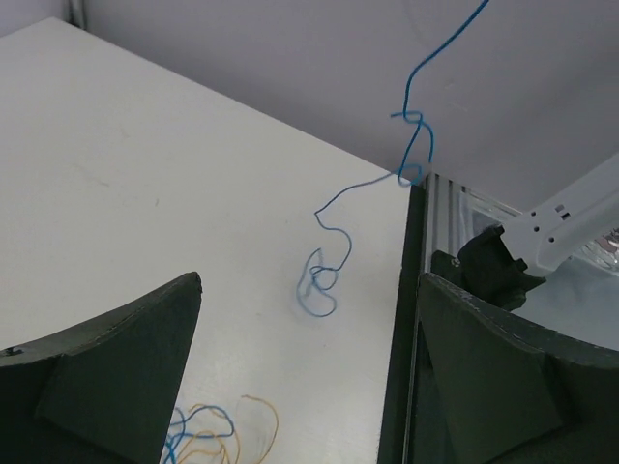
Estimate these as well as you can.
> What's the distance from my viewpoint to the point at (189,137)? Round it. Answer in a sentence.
In this image, the depth of the point at (189,137) is roughly 59 cm.
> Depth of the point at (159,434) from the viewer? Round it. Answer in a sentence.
In this image, the depth of the point at (159,434) is roughly 11 cm.
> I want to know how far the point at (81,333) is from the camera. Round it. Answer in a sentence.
The picture puts the point at (81,333) at a depth of 9 cm.
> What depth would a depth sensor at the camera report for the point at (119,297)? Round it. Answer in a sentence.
From the lens, the point at (119,297) is about 40 cm away.
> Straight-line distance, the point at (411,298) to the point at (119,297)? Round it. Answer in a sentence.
As the crow flies, the point at (411,298) to the point at (119,297) is 37 cm.
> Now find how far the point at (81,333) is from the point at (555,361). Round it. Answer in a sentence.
From the point at (555,361) to the point at (81,333) it is 10 cm.
